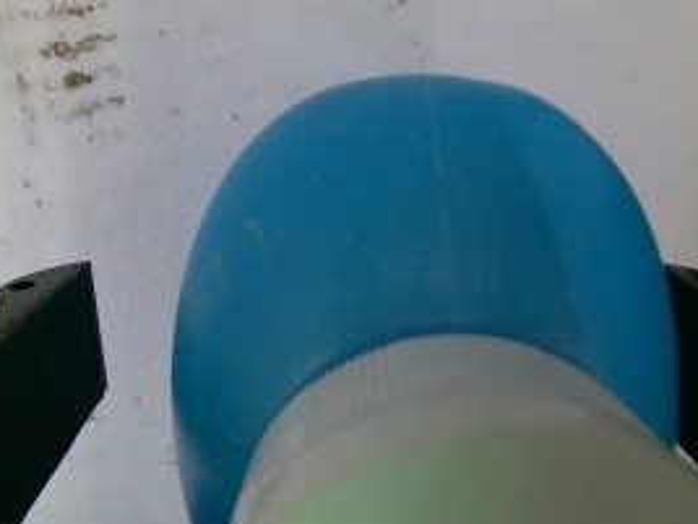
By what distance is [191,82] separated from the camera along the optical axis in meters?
0.20

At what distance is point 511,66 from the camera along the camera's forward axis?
0.20 m

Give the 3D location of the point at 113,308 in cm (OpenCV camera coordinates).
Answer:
(-9.5, 1.9, 22.1)

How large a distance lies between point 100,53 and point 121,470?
0.17 meters

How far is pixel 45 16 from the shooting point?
0.20 m

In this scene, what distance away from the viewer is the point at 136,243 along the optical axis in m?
0.22

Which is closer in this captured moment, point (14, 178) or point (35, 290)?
point (35, 290)

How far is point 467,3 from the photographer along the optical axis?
0.20 metres

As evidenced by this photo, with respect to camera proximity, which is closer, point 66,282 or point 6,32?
point 66,282

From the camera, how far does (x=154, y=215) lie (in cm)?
21.3

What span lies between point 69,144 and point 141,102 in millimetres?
32

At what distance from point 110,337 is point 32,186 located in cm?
6.6

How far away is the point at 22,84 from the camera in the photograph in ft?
0.66

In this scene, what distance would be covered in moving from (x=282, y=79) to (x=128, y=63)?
5.6cm

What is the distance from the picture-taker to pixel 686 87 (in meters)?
0.21

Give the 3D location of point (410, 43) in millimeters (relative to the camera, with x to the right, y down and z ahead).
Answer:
(21, -77, 203)

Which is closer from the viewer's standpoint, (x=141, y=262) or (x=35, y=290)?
(x=35, y=290)

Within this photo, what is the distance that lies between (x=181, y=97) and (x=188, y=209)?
41mm

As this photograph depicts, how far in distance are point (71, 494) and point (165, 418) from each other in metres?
0.06

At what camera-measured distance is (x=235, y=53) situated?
201 mm

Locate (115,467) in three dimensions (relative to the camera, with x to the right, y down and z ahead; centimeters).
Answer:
(-10.1, 8.9, 23.6)
